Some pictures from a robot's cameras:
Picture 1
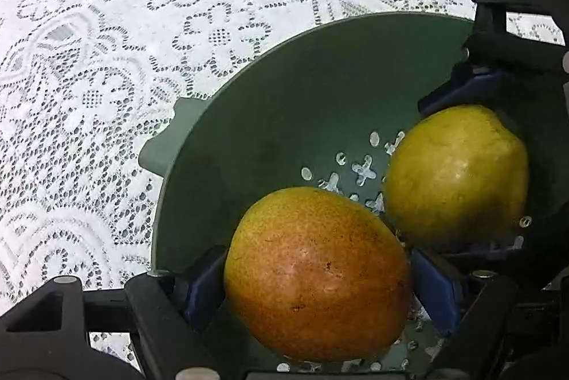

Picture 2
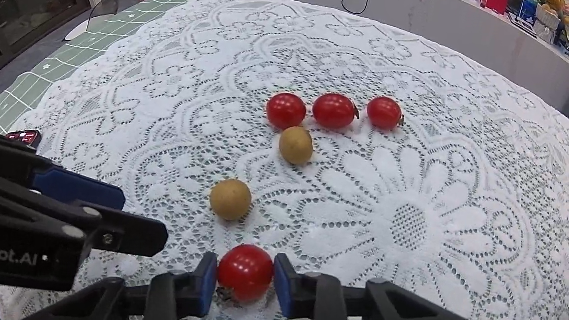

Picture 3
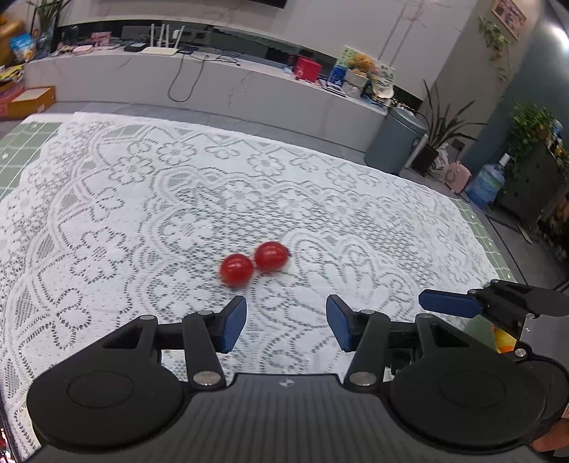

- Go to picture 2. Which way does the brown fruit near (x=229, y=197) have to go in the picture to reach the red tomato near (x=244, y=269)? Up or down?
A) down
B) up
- A
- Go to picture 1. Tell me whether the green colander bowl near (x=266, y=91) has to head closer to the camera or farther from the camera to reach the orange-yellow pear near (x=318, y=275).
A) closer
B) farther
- A
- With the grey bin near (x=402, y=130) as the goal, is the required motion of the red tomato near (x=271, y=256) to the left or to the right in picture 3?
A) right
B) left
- A
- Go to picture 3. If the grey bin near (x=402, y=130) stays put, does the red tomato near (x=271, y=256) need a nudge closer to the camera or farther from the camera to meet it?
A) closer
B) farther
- B
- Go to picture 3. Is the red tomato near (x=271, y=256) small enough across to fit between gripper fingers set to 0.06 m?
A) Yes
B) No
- A
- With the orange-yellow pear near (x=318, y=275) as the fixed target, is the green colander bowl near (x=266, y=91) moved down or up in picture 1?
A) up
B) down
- B
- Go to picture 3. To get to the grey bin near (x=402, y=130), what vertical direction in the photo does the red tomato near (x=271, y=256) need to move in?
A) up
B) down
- A
